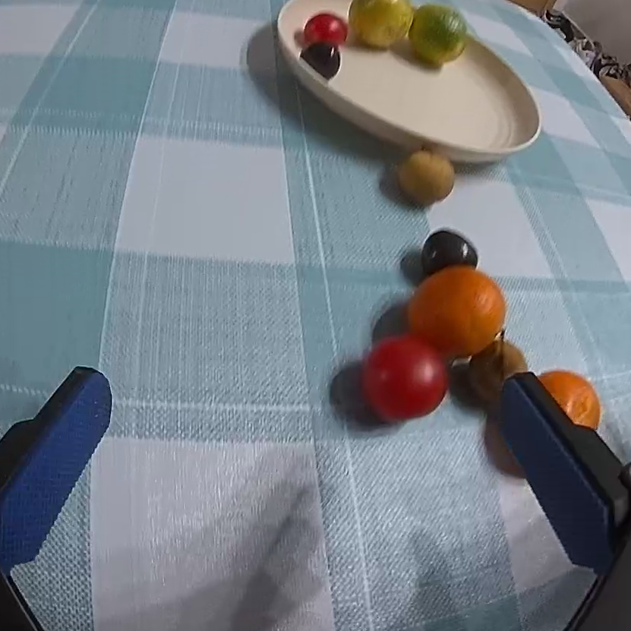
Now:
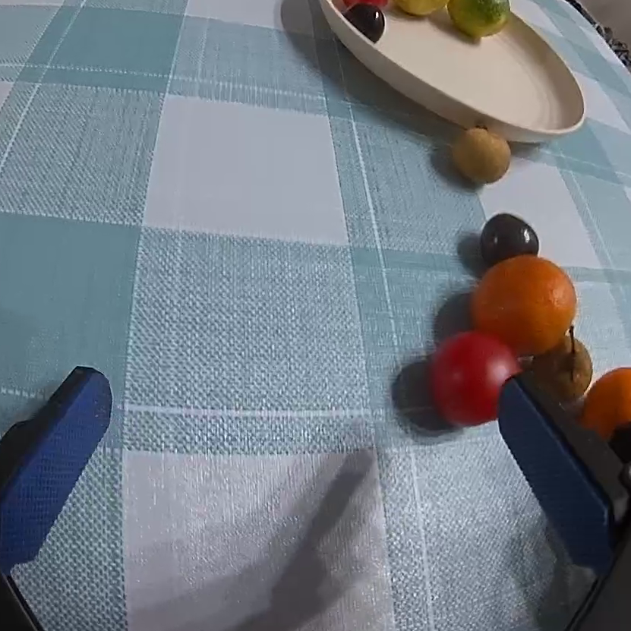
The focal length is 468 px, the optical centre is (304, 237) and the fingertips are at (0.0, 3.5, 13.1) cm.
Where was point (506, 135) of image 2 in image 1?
[452, 156]
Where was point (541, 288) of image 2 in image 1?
[464, 296]
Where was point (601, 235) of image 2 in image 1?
[556, 245]
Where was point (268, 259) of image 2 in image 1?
[222, 276]
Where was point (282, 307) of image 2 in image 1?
[232, 316]
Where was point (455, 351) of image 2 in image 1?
[382, 354]
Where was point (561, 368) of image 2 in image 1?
[493, 370]
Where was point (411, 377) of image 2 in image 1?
[347, 378]
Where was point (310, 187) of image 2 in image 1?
[263, 213]
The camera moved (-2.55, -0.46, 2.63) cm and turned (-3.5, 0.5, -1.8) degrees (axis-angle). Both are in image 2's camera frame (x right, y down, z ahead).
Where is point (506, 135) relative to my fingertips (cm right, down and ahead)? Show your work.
Match in image 1: (452, 156)
Lens distortion: too large to triangulate
Depth by eye ≈ 25.4 cm
Right of the camera ≈ 12.0 cm
Down from the camera ≈ -6.0 cm
Offset = (right, down, depth) − fingertips = (12.0, -6.0, 25.4) − (0.0, 3.5, 13.1) = (12.0, -9.5, 12.3) cm
Would closing now pinch that exact spot? no
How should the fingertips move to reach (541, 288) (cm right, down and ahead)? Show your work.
Match in image 1: (464, 296)
Lens distortion: too large to triangulate
Depth by eye ≈ 16.4 cm
Right of the camera ≈ 9.2 cm
Down from the camera ≈ 2.0 cm
Offset = (right, down, depth) − fingertips = (9.2, 2.0, 16.4) − (0.0, 3.5, 13.1) = (9.2, -1.5, 3.3) cm
Would closing now pinch that exact spot? no
